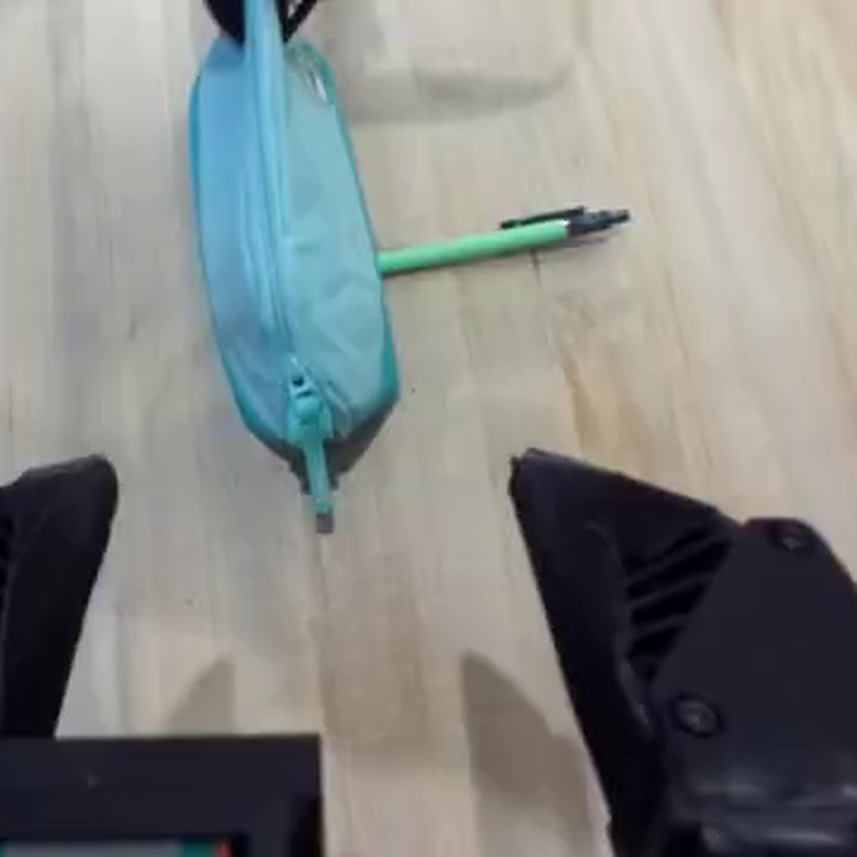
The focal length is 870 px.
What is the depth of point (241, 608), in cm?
39.7
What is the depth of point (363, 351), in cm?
37.9
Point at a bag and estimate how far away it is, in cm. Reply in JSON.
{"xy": [284, 224], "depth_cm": 36.0}
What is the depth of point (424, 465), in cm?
41.8
